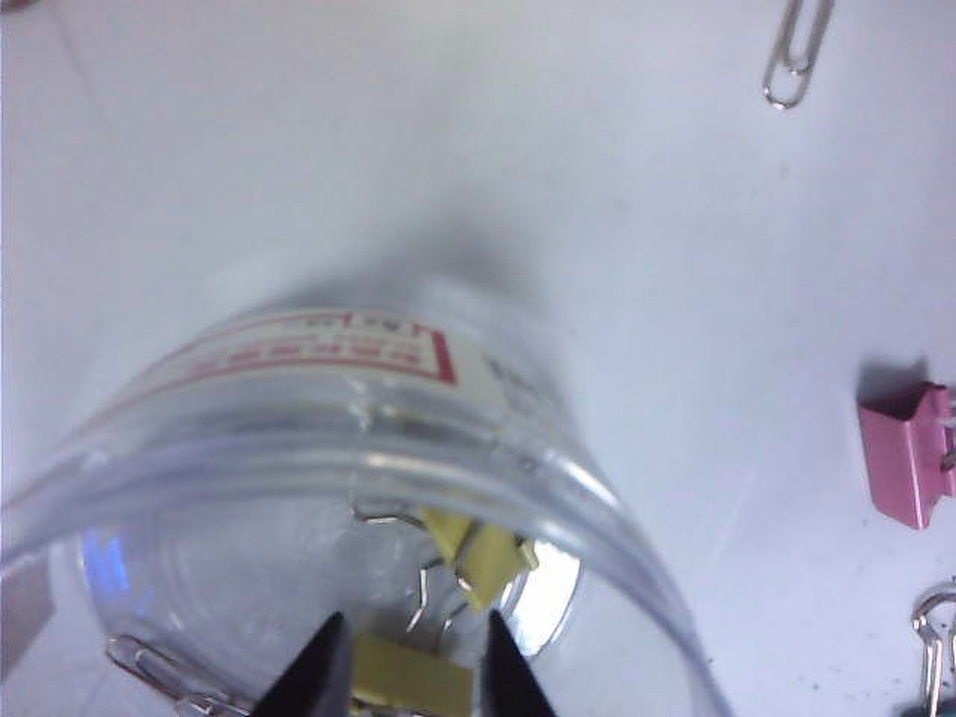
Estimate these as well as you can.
Measured from the fingertips, the yellow clip at [396, 678] is 46 mm away.
The distance separating the pink clip at [907, 432] from the fingertips is 100 mm.
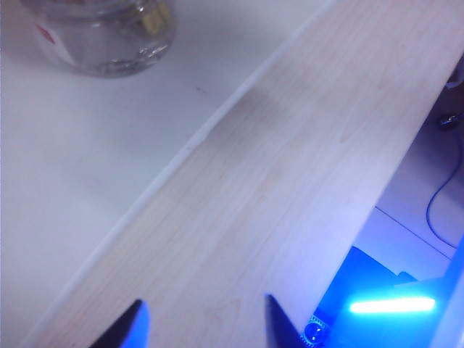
Measured from the fingertips, the jar at [104, 38] is 227 mm away.
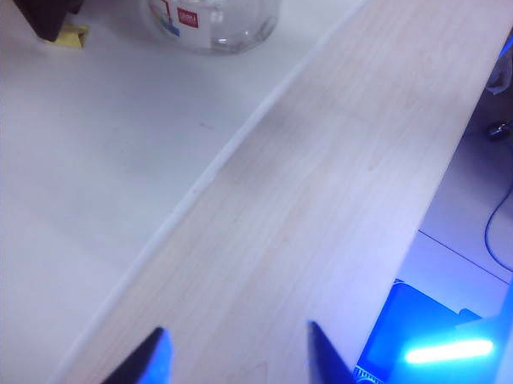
Measured from the fingertips, the yellow clip at [73, 35] is 258 mm away.
